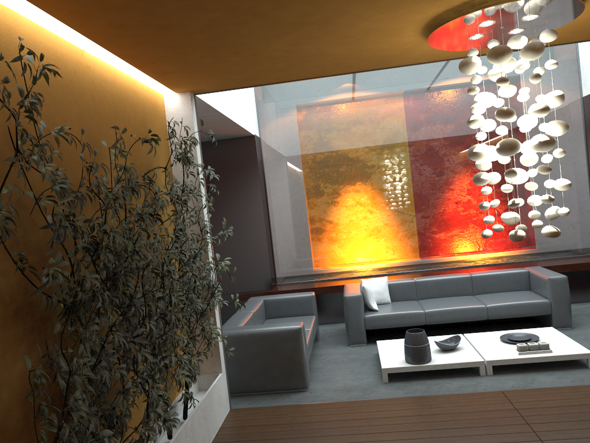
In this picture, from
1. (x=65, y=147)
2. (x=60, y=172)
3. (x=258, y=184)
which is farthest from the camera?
(x=258, y=184)

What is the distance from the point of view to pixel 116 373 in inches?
93.2

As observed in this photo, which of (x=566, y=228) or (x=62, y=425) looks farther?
(x=566, y=228)

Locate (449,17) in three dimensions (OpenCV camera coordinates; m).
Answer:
(1.03, -1.36, 3.40)

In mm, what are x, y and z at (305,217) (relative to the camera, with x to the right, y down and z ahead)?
(163, -70, 8271)

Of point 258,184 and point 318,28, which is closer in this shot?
point 318,28

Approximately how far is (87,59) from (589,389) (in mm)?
4754

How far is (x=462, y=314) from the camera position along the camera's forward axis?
249 inches

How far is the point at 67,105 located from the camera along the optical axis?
3.00m

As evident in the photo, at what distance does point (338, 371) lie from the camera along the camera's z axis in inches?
222

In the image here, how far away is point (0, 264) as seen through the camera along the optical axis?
7.52ft

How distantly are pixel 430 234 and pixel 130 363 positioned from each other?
6.09 meters

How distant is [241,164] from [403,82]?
112 inches

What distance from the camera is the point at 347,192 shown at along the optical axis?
819cm

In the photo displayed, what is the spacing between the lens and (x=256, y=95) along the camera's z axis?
8269 millimetres

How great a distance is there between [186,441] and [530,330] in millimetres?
4130

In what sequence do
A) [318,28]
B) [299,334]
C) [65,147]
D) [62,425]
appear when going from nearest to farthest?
[62,425] → [65,147] → [318,28] → [299,334]

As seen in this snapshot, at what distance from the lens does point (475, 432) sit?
12.7 feet

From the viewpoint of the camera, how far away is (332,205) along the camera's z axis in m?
8.22

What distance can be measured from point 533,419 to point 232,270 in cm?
493

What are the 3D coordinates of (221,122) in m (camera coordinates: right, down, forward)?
(-0.92, -1.24, 6.42)

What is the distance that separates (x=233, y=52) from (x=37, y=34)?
1.31m

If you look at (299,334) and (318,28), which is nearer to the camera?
(318,28)
